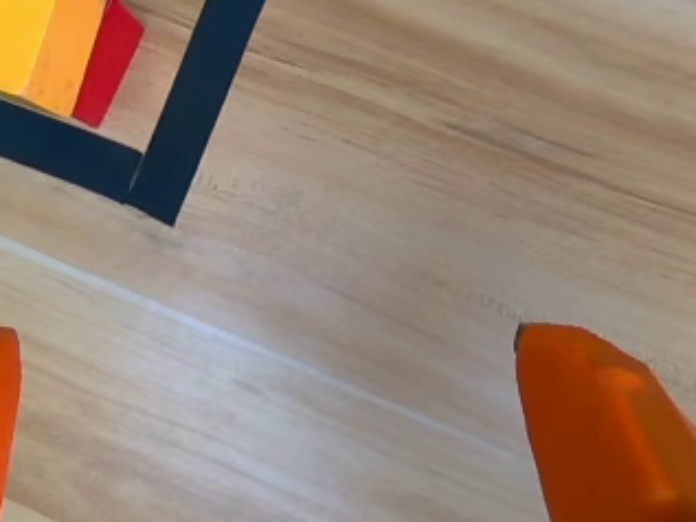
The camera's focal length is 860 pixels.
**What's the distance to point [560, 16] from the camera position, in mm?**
304 millimeters

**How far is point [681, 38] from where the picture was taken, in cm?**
30.4 centimeters

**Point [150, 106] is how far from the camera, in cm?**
30.7 centimeters

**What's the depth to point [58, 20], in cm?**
23.3 centimeters

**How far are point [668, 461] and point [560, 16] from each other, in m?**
0.224 meters

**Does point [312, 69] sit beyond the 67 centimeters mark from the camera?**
nope

